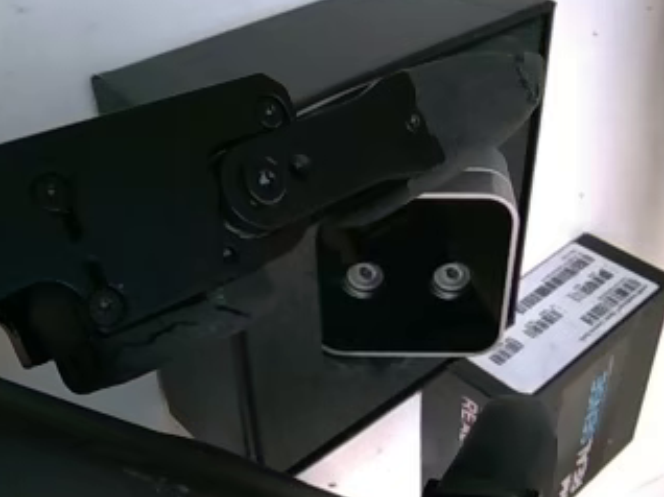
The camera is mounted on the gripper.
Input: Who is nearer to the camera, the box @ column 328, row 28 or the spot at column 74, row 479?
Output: spot at column 74, row 479
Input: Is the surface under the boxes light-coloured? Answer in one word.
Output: Yes
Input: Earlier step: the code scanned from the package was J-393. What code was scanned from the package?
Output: The scanned code was J-393.
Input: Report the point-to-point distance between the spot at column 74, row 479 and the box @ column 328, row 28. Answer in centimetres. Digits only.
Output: 12.2
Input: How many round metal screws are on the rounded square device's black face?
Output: There are two round metal screws on it.
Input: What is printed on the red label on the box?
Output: The label is white, not red.
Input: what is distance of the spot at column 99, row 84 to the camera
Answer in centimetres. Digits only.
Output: 15.1
